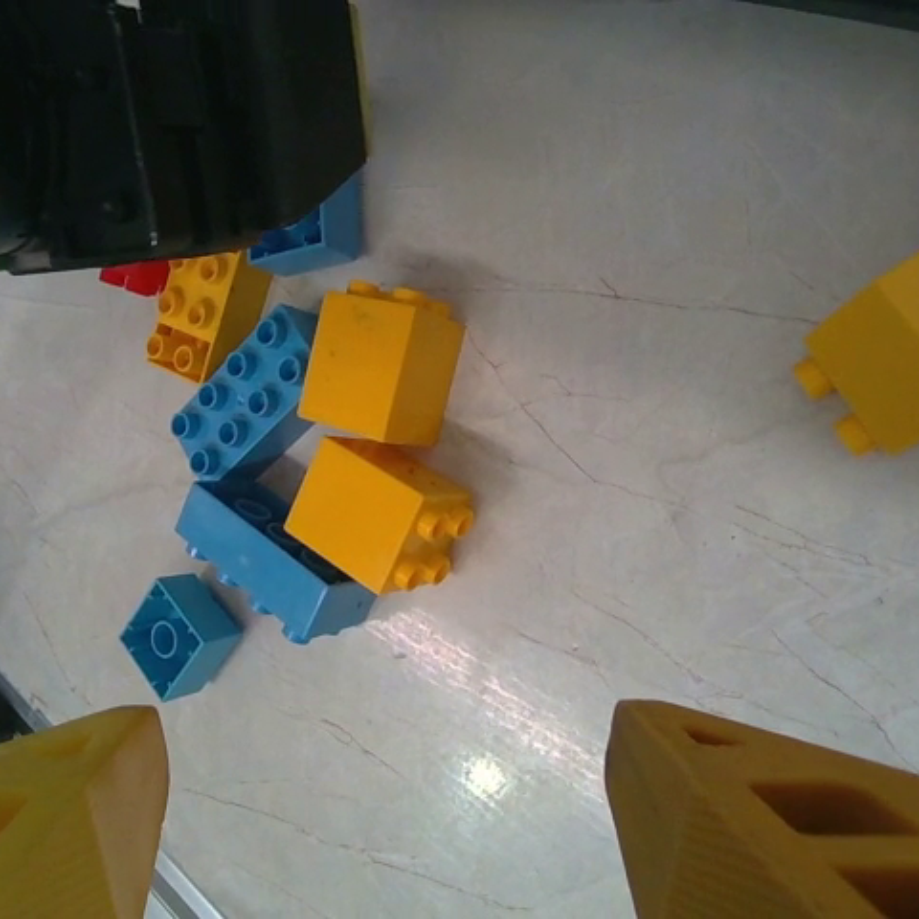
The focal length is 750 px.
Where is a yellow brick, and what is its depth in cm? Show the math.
Pixel: (387, 349)
Edges: (364, 437), (401, 289)
Size in pixels = √((401 - 364)² + (437 - 289)²) = 153 px
Physical size ≈ 4.3 cm
Distance from the camera = focal length · physical size / size in pixels = 750 · 4.3 / 153 = 21.1 cm
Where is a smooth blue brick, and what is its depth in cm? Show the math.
Pixel: (179, 636)
Edges: (146, 598), (212, 677)
Size in pixels = √((212 - 146)² + (677 - 598)²) = 103 px
Physical size ≈ 3.7 cm
Distance from the camera = focal length · physical size / size in pixels = 750 · 3.7 / 103 = 26.9 cm
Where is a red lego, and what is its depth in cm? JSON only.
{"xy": [144, 278], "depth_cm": 27.0}
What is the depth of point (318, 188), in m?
0.172
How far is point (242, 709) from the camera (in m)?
0.275
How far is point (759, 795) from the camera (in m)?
0.068
